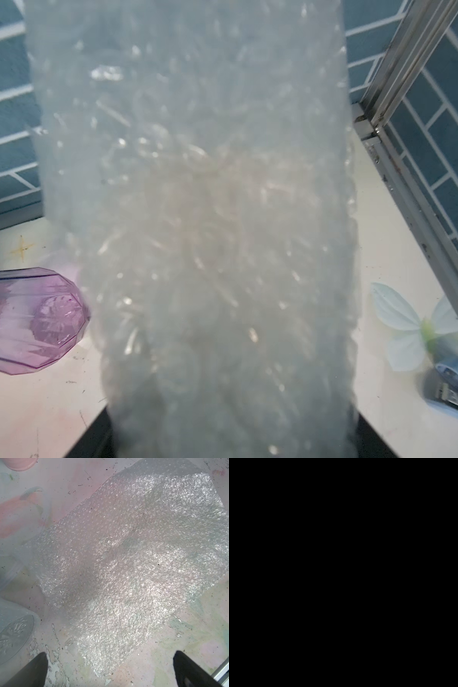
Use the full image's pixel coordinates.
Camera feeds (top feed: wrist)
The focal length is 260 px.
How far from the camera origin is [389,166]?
36.6cm

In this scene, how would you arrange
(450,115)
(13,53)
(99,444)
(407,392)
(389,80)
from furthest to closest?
(389,80)
(450,115)
(407,392)
(13,53)
(99,444)

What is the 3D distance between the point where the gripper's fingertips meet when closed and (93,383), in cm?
24.4

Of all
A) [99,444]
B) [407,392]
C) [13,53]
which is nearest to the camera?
[99,444]

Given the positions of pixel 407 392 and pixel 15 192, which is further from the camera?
pixel 15 192

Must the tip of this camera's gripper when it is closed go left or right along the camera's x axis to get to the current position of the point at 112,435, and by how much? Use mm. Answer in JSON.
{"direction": "left", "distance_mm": 28}

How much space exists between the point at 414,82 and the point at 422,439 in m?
0.38

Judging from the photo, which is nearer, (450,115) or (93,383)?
(93,383)

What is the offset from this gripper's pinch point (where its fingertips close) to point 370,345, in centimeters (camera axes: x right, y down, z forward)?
(15.0, 6.0, 17.8)

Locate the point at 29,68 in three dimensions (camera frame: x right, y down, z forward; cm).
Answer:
(-17.1, -12.8, 21.8)

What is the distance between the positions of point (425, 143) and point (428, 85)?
0.218ft

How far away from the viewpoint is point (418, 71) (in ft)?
1.10

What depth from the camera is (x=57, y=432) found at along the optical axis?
250 mm

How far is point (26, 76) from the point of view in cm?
22.3

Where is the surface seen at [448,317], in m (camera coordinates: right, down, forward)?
(0.233, 0.088, 0.279)

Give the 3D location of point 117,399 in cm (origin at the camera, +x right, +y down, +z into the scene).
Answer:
(-3.0, 4.3, 6.7)

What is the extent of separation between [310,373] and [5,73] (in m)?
0.30

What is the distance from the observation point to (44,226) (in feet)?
1.08

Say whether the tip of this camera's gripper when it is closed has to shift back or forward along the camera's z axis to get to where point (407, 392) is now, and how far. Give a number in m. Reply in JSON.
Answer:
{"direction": "forward", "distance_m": 0.161}

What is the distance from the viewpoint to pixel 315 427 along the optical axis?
71 mm

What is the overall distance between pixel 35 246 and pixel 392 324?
43.2 centimetres

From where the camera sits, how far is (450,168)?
1.098ft

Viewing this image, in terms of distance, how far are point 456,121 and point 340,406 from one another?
37.2 centimetres

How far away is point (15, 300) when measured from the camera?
0.20 meters

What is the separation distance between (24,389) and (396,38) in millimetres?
566

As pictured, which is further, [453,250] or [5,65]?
[453,250]

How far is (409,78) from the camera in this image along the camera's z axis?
0.35 metres
